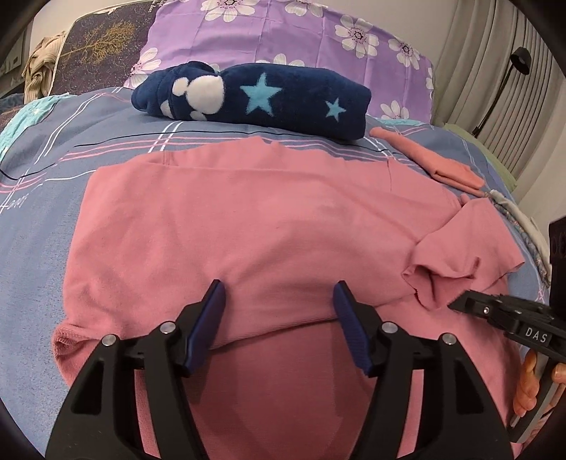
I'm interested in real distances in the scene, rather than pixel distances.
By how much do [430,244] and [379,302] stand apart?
0.08 meters

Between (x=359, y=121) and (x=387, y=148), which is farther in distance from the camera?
(x=387, y=148)

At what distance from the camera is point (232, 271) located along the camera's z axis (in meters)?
0.12

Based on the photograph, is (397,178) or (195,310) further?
(397,178)

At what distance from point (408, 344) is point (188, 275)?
0.11 metres

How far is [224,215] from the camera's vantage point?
144 mm

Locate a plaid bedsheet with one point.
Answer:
(42, 149)

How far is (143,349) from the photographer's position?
2.49 inches

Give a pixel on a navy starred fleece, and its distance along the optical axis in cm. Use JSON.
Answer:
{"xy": [255, 97], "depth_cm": 23.9}

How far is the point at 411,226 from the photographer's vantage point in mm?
185

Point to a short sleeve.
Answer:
(456, 255)

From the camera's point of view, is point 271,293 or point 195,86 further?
point 195,86

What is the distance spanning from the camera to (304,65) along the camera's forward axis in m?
0.69

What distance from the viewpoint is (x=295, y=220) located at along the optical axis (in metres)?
0.15

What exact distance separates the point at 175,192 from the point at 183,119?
8.15 inches

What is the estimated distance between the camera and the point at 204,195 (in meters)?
0.15

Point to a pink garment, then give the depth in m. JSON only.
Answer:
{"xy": [247, 219], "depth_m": 0.145}

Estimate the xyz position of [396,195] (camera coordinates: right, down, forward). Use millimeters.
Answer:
(128, -39, 215)

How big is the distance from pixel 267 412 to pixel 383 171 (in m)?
0.27

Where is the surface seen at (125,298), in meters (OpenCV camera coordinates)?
(-0.083, 0.036, 0.090)

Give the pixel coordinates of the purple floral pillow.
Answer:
(283, 32)

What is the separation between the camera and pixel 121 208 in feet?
0.41
